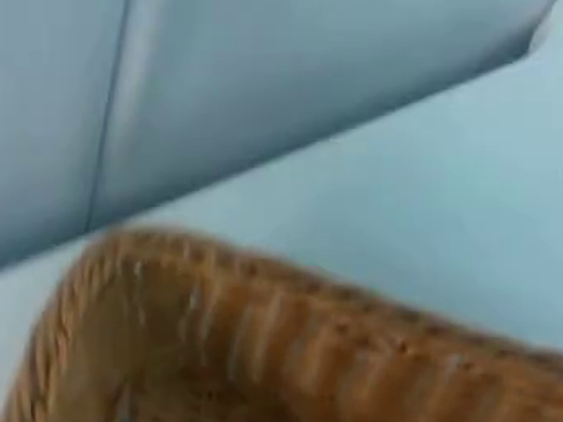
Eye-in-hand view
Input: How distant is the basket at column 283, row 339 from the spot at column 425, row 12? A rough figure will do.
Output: 20 cm
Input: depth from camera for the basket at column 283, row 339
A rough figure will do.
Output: 38 cm
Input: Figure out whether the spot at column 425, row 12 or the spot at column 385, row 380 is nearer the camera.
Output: the spot at column 385, row 380
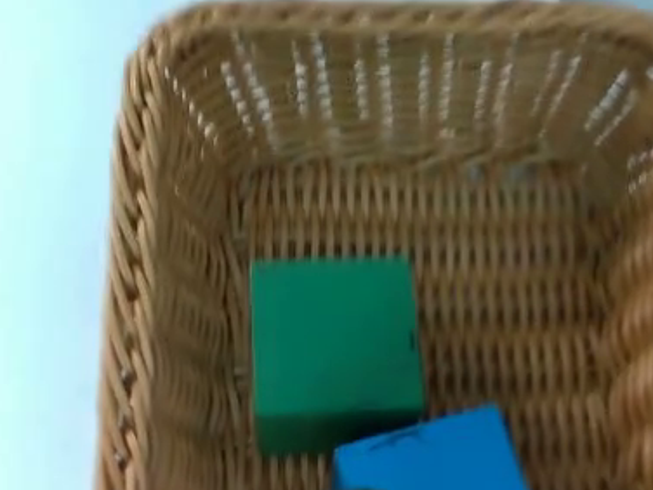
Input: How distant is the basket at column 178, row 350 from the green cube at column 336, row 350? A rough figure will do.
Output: 5 cm
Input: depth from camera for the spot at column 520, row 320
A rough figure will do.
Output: 37 cm
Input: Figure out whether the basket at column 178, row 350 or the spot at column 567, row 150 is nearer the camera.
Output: the basket at column 178, row 350
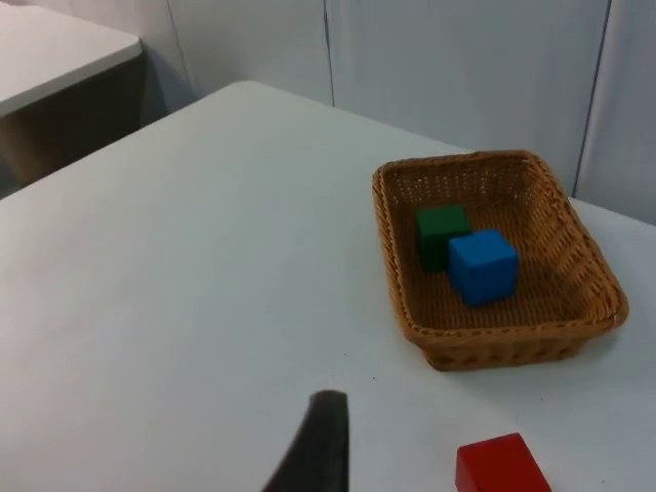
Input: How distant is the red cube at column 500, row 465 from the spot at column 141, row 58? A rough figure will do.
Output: 115 cm
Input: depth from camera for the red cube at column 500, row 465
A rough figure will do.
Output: 44 cm
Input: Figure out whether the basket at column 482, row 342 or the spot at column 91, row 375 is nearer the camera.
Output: the basket at column 482, row 342
